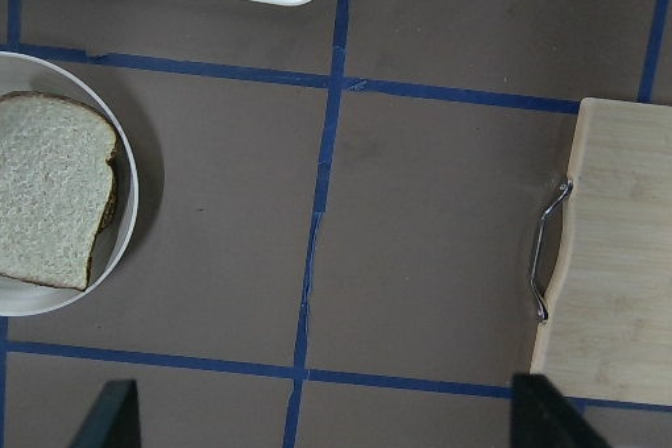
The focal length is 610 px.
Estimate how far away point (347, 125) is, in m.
0.47
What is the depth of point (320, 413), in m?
0.51
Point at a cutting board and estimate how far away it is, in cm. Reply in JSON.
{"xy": [617, 340], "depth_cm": 48.0}
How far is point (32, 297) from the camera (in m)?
0.47
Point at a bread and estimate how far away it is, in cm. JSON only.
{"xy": [30, 199], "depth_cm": 42.8}
